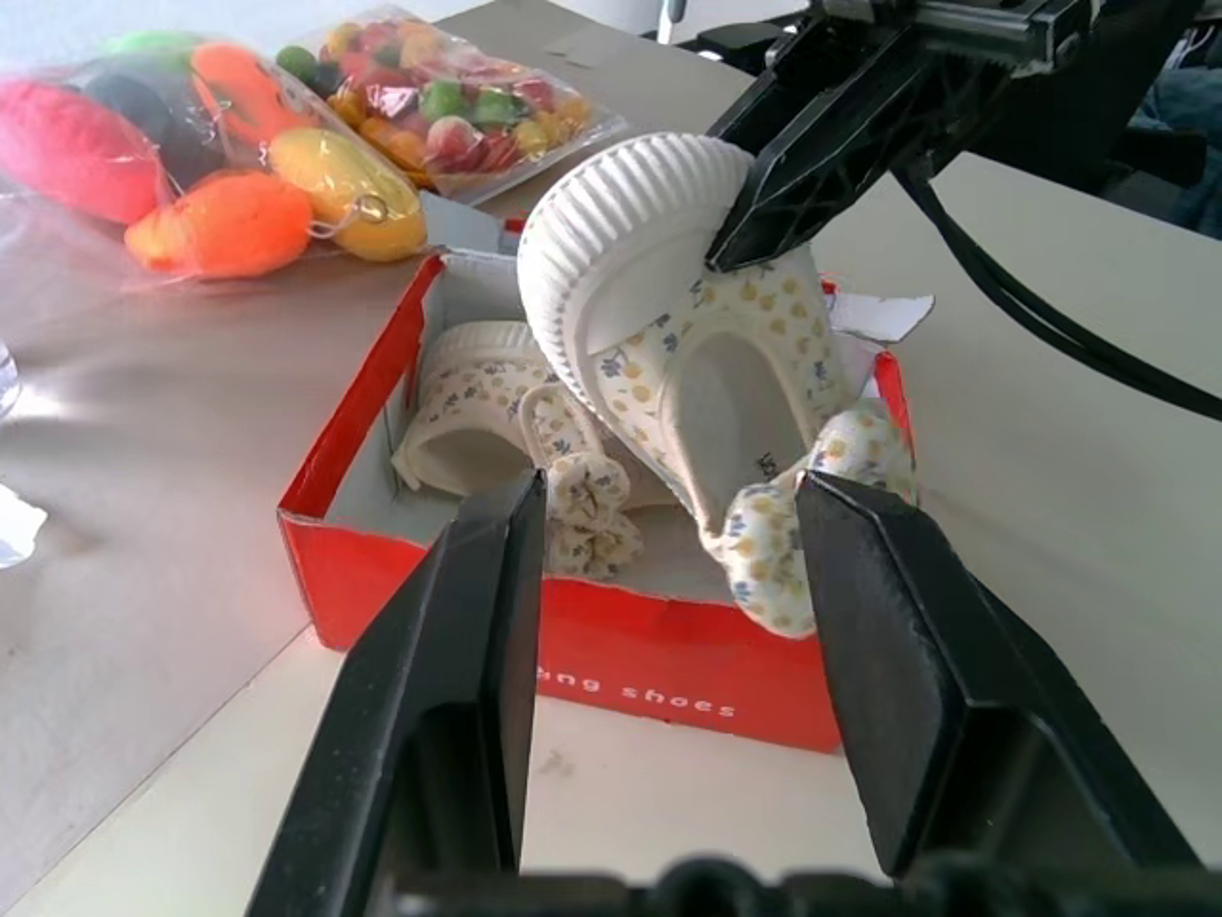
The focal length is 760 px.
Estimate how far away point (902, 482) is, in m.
0.175
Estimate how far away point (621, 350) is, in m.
0.176
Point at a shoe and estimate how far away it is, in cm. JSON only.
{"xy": [711, 371], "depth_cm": 18.4}
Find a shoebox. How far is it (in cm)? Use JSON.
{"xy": [655, 644], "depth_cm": 21.4}
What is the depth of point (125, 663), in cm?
23.9
